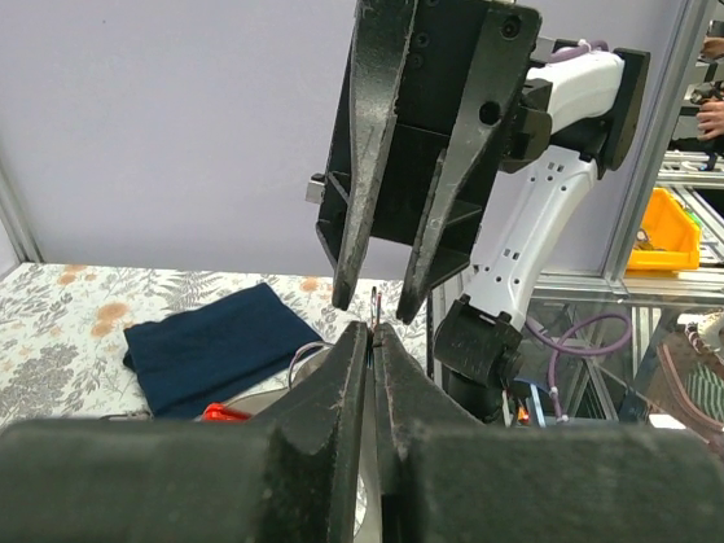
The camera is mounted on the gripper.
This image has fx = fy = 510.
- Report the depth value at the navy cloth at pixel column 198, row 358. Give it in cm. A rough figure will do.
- Around 64 centimeters.
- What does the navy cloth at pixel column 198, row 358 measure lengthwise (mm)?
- Around 214 millimeters.
